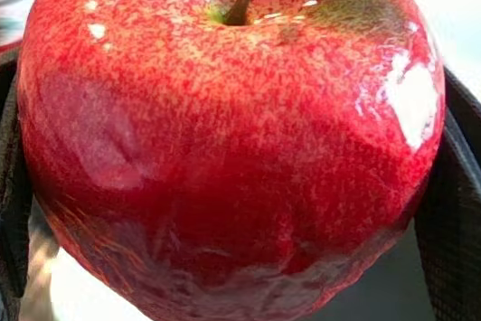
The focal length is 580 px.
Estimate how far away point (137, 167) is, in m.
0.072
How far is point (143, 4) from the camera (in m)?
0.081
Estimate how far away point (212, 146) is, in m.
0.069
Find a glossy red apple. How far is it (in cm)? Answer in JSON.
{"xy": [222, 133], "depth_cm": 6.9}
